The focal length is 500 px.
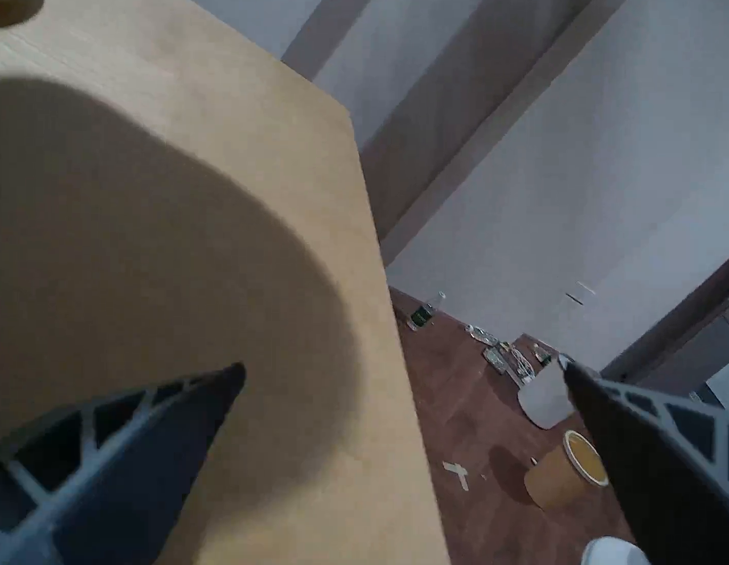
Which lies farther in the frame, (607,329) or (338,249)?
(607,329)

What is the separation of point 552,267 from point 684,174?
719 mm

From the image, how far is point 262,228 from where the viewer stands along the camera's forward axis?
287 millimetres

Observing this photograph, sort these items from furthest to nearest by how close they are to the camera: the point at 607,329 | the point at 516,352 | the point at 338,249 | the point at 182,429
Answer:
the point at 607,329, the point at 516,352, the point at 338,249, the point at 182,429

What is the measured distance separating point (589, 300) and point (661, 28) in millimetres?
1578

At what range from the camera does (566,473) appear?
1586mm

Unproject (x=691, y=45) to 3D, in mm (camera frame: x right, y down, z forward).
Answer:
(1221, -878, 1619)

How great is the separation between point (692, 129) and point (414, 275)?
4.356 feet

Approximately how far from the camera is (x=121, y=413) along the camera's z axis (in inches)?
3.46

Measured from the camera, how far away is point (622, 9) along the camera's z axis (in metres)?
1.506

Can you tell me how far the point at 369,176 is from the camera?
2.018 metres

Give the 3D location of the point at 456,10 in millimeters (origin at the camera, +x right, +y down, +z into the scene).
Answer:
(316, -954, 1636)

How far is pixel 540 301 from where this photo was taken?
2.362 meters

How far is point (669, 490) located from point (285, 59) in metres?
1.817

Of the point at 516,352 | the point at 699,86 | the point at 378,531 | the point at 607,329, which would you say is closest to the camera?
the point at 378,531

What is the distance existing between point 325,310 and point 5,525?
20.7 cm

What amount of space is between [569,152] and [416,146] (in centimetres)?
60.7

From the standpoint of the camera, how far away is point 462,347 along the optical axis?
2171 millimetres

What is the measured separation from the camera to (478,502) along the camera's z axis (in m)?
1.495

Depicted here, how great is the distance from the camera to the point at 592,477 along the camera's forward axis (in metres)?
1.584

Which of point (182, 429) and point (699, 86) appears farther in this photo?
point (699, 86)

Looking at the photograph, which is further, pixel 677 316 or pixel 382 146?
pixel 677 316

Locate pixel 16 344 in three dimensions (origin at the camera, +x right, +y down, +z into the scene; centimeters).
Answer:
(-10.7, 2.0, 14.9)
